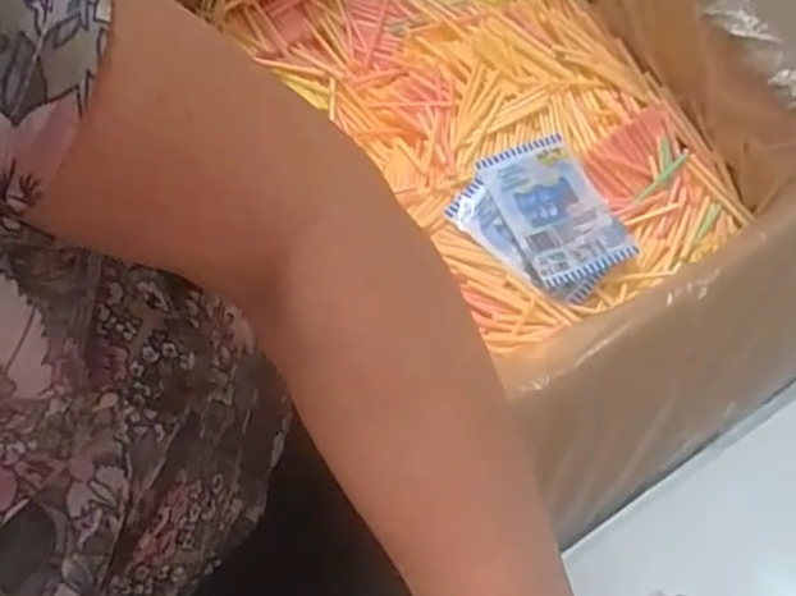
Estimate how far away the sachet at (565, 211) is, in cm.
46.4
